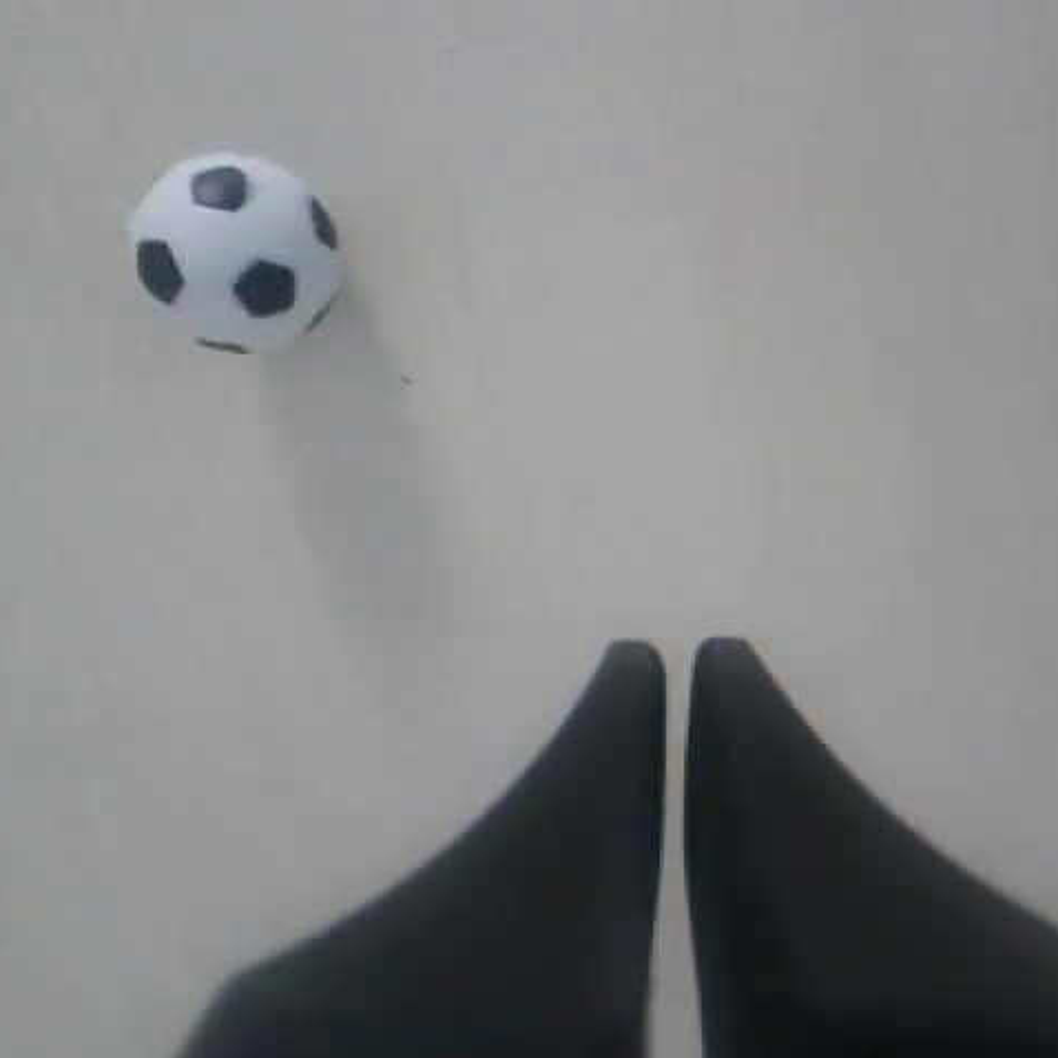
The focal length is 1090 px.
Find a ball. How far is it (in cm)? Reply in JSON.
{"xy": [237, 249], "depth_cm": 18.1}
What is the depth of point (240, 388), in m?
0.226
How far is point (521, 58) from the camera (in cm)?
19.3
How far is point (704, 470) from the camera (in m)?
0.208
